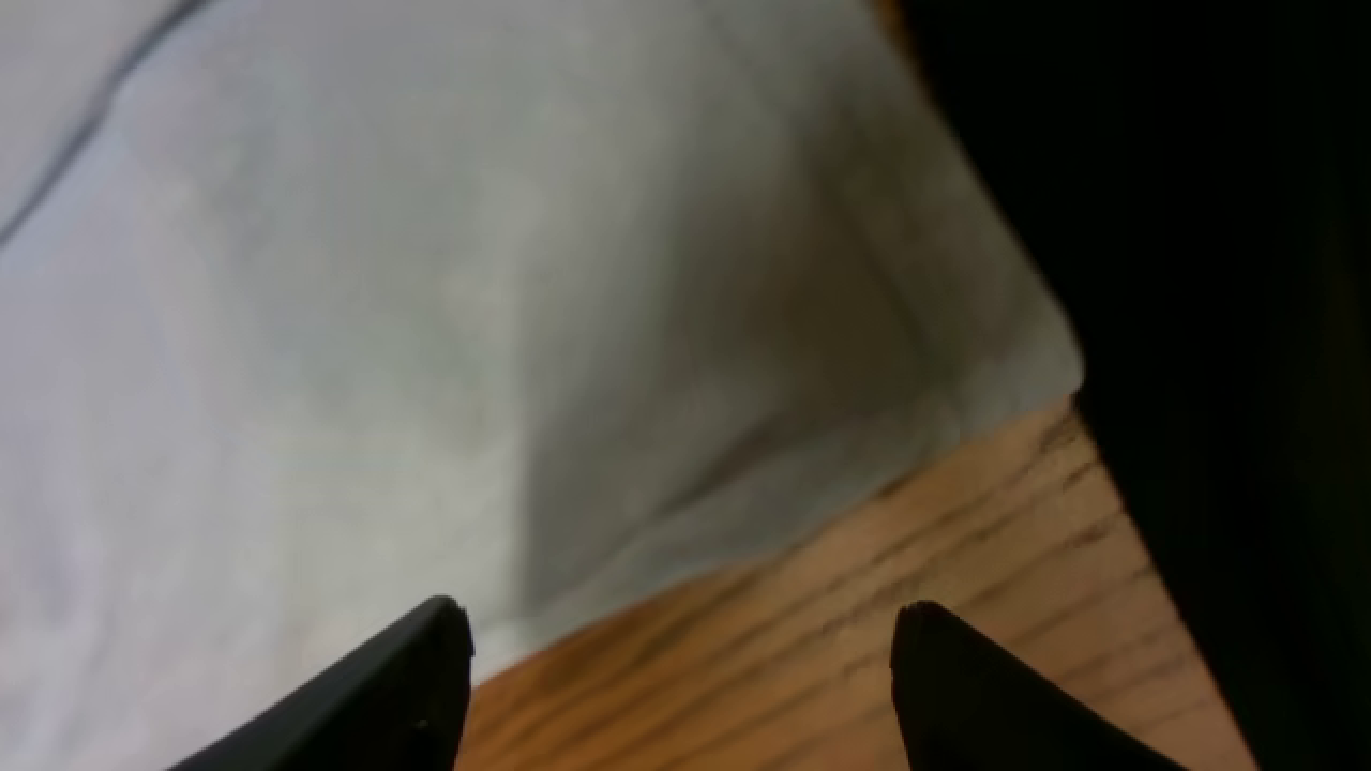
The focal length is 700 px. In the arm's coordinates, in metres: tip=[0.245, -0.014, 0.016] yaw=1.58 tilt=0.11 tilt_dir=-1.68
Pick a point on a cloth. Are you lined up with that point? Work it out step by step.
Cloth: at (517, 290)
Going straight down, the gripper lands at: (696, 521)
Offset right in the picture ≈ -0.029 m
Offset up in the picture ≈ 0.039 m
Picture right, in the arm's axes = (cos(yaw), sin(yaw)) = (cos(1.58), sin(1.58)) = (-0.009, 1.000)
Picture up, in the arm's axes = (-sin(yaw), cos(yaw)) = (-1.000, -0.009)
Move = offset right · picture right + offset up · picture up = -0.029 · (-0.009, 1.000) + 0.039 · (-1.000, -0.009) = (-0.039, -0.029) m
Target = tip + move = (0.245, -0.014) + (-0.039, -0.029) = (0.206, -0.043) m
Distance to move = √((-0.039)² + (-0.029)²) = 0.049 m
Lined up (within 0.02 m)? 0.049 ≥ 0.02, so no
